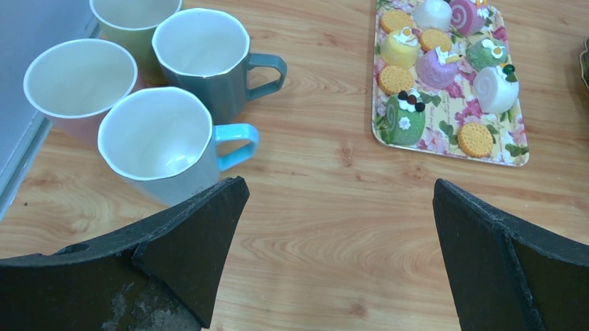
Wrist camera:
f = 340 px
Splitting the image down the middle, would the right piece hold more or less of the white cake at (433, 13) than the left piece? more
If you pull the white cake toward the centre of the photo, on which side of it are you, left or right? left
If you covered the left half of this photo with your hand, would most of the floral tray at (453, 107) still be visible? yes
